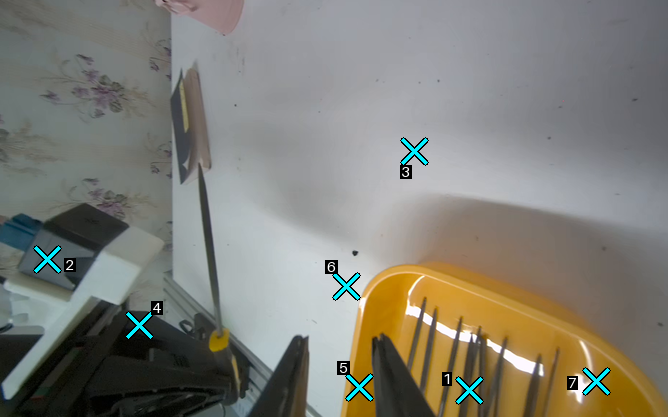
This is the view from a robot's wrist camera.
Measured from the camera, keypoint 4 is 16.6cm away.
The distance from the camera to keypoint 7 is 15.7cm.
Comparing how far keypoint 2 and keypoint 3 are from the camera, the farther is keypoint 3.
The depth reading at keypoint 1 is 20.7cm.
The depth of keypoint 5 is 22.2cm.
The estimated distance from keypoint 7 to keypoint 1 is 8.4cm.
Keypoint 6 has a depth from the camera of 28.6cm.
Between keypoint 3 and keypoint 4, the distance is 25.1cm.
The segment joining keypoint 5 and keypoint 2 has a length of 23.2cm.
